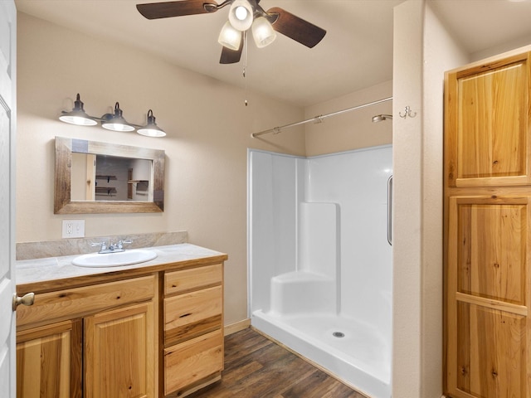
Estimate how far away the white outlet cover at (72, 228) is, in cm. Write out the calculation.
Opposite edges: (62, 228), (85, 228)
True span: about 15.1 cm
Span in the image = 85 - 62 = 23 px
Focal length: about 270 px
Distance = focal length * true span / span in the image = 270 * 15.1 / 23 = 177.3 cm
